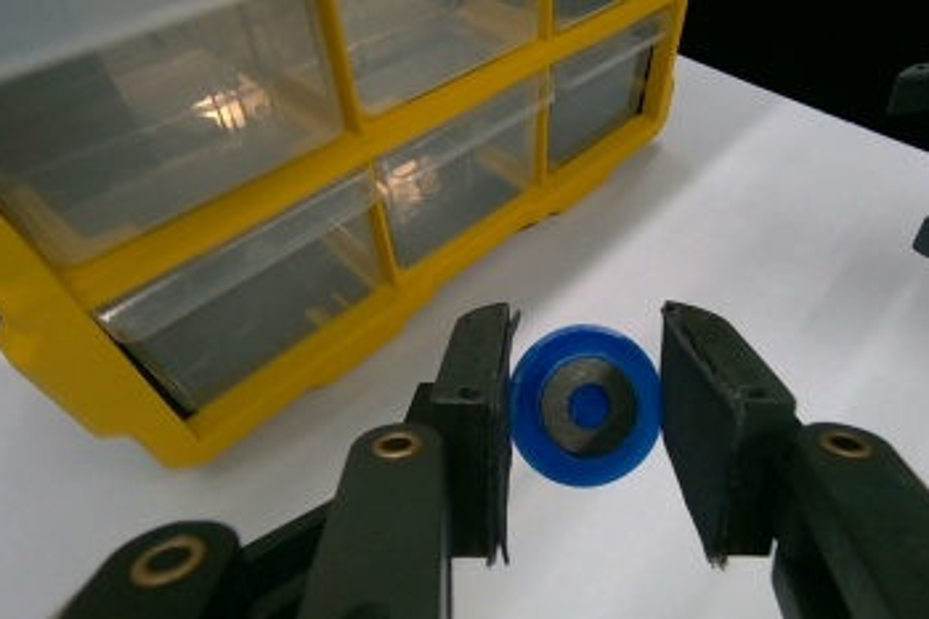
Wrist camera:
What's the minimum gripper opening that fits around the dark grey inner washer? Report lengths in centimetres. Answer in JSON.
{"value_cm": 1.6}

